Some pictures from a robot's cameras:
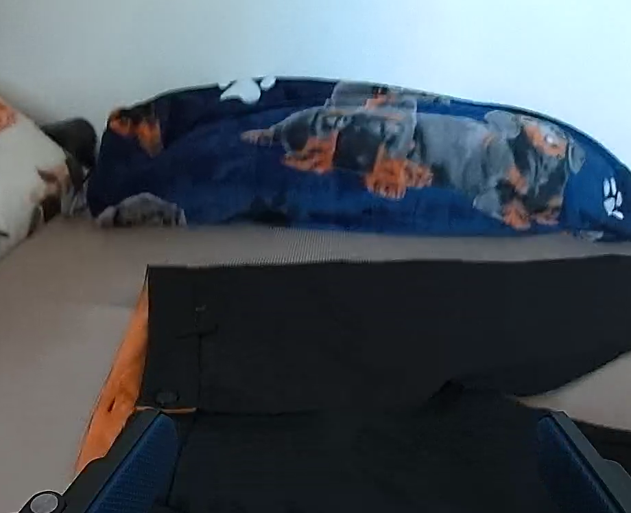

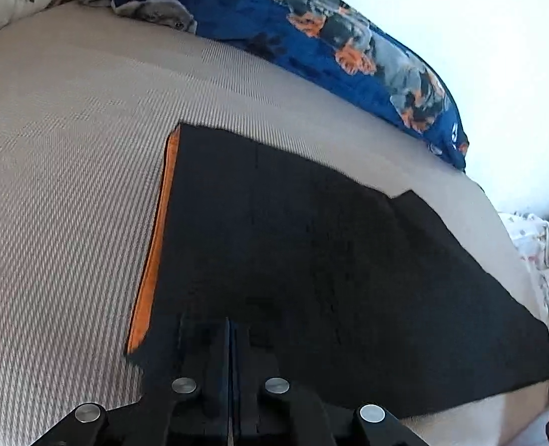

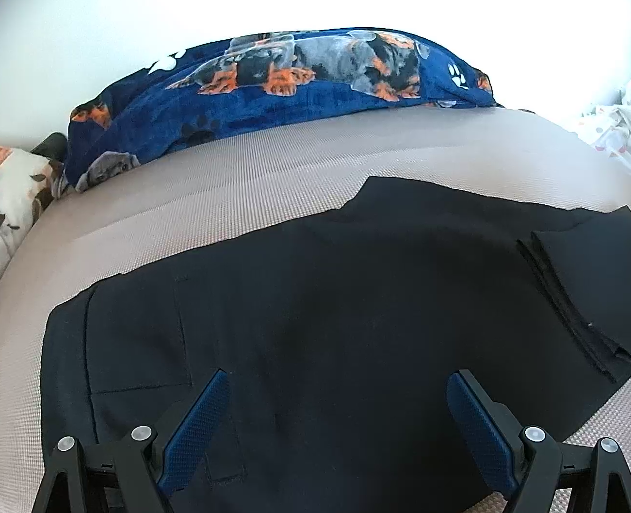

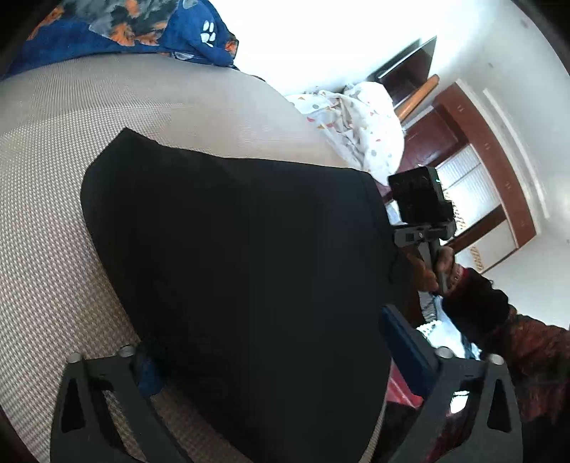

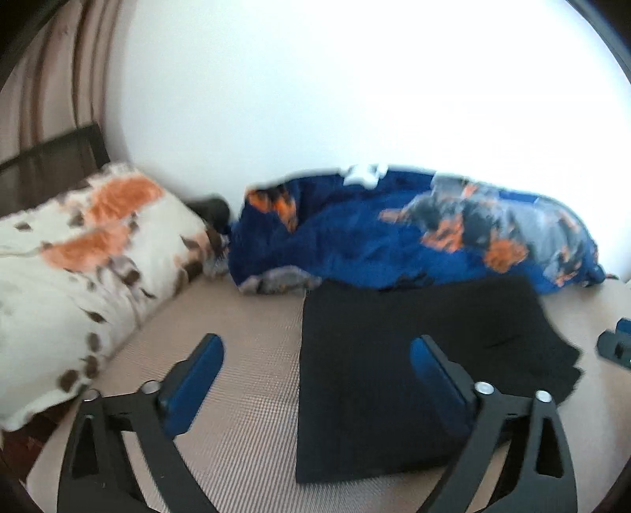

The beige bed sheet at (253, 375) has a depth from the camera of 9 in.
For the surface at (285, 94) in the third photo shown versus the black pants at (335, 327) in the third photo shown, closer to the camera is the black pants at (335, 327) in the third photo shown.
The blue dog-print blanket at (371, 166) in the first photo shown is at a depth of 19 in.
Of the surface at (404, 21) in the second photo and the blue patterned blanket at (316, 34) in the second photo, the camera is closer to the blue patterned blanket at (316, 34) in the second photo.
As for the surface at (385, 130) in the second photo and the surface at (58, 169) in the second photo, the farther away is the surface at (385, 130) in the second photo.
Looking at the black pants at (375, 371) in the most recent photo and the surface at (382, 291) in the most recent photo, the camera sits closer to the black pants at (375, 371) in the most recent photo.
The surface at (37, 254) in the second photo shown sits 5 in from the camera.
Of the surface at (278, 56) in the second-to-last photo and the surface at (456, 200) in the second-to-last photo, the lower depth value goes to the surface at (278, 56) in the second-to-last photo.
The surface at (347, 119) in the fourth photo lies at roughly 34 in from the camera.
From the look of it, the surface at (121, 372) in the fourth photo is 2 in from the camera.
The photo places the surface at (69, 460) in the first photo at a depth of 9 in.
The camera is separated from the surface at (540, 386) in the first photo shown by 12 in.
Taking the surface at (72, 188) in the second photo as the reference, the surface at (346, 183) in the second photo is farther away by 3 in.
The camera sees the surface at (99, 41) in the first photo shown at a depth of 23 in.
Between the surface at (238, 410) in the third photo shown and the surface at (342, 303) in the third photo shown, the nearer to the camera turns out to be the surface at (238, 410) in the third photo shown.
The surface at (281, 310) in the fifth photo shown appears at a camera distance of 13 in.
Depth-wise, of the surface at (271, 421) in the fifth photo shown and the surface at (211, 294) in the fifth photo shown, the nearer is the surface at (271, 421) in the fifth photo shown.
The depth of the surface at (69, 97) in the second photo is 8 in.
